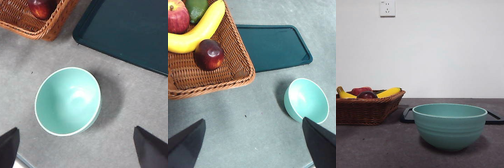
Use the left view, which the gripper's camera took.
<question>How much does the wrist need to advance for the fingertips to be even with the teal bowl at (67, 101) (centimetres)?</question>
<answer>25.2cm</answer>
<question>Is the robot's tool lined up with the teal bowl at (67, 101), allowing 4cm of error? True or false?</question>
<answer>false</answer>
